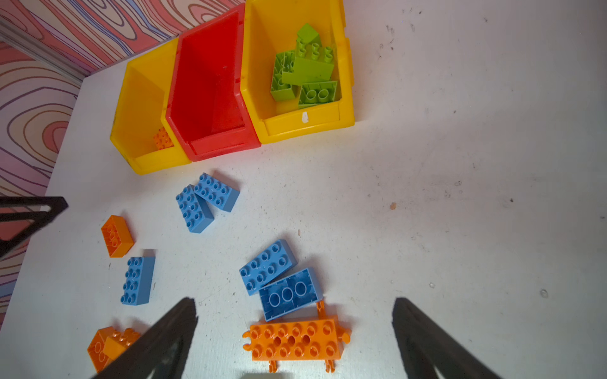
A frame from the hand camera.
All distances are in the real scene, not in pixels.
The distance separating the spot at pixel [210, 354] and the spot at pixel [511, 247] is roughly 34 centimetres.
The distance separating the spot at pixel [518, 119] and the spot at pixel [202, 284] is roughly 41 centimetres.
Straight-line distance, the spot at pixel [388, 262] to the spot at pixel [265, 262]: 13 centimetres.
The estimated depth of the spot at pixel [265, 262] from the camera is 25 centimetres.
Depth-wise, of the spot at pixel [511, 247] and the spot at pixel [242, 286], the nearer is the spot at pixel [511, 247].
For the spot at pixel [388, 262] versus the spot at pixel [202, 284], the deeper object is the spot at pixel [202, 284].
